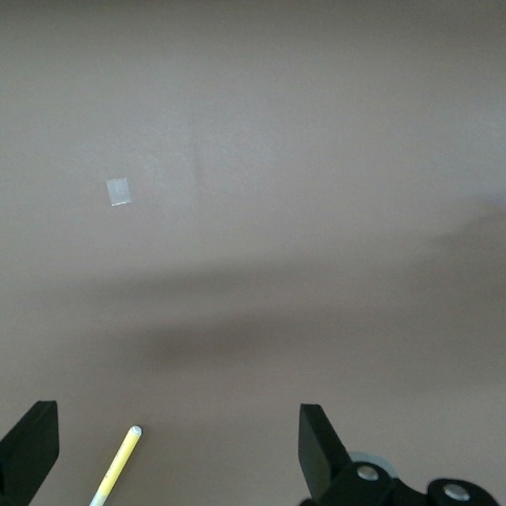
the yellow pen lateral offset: 8 centimetres left.
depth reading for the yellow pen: 51 centimetres.
